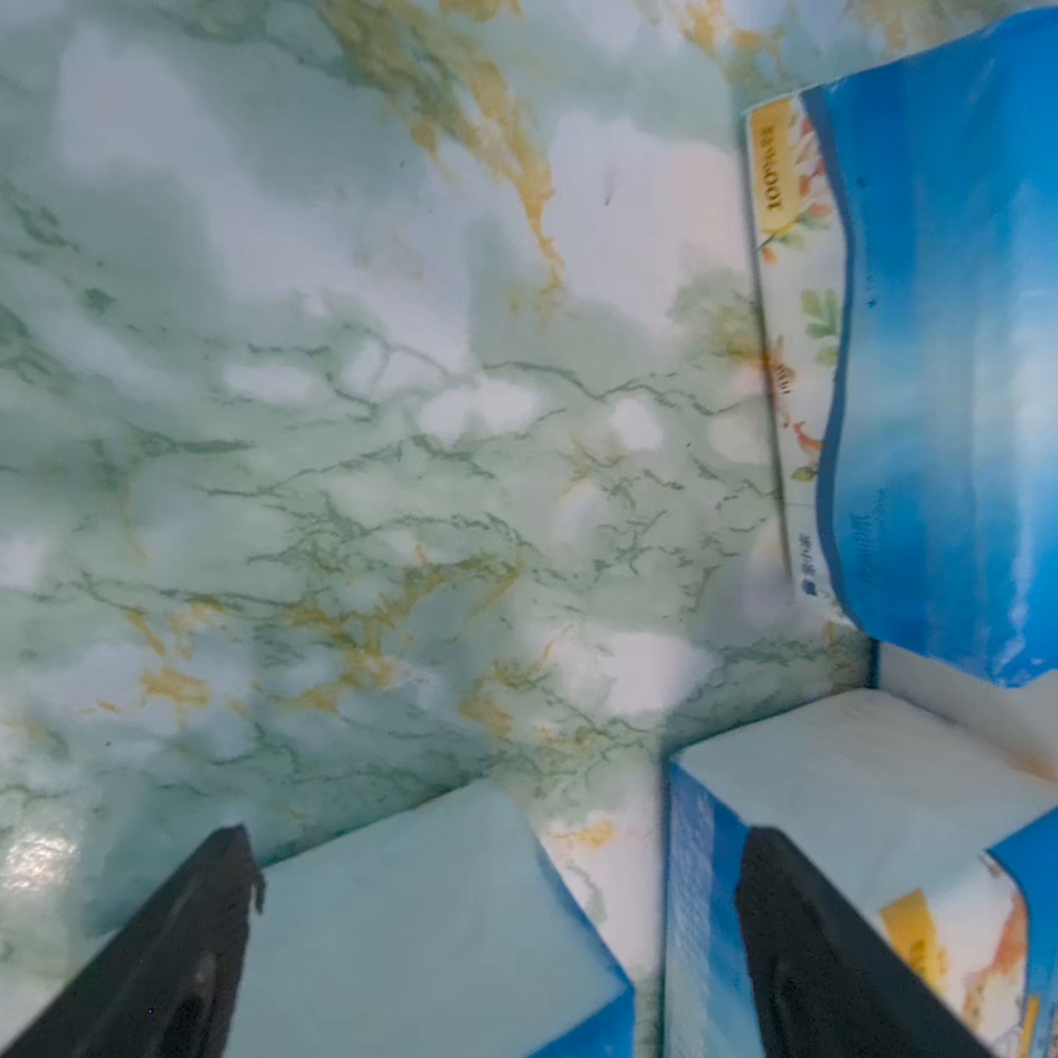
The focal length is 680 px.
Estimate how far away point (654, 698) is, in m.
0.197
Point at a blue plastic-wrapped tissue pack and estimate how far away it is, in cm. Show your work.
Pixel: (992, 192)
Opposite edges: (987, 30), (1049, 669)
Apparent size = sqrt((1049 - 987)^2 + (669 - 30)^2) = 642 px
Actual size ≈ 13.2 cm
Depth = focal length * actual size / apparent size = 680 * 13.2 / 642 = 14.0 cm
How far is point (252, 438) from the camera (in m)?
0.135
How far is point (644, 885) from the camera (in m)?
0.206
